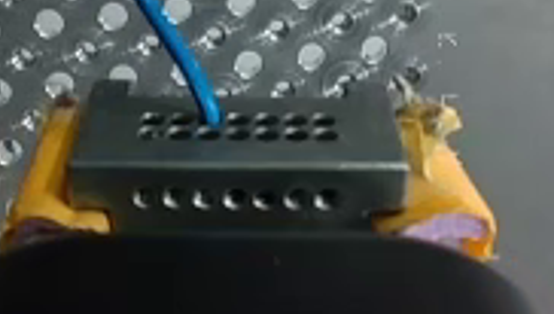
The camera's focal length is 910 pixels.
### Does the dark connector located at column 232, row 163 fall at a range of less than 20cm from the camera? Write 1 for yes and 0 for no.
1

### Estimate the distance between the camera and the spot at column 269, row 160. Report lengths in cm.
about 11.7cm

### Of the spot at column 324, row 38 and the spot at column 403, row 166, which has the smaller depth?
the spot at column 403, row 166

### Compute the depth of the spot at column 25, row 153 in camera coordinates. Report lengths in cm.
about 29.4cm

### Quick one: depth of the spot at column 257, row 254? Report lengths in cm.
about 8.7cm

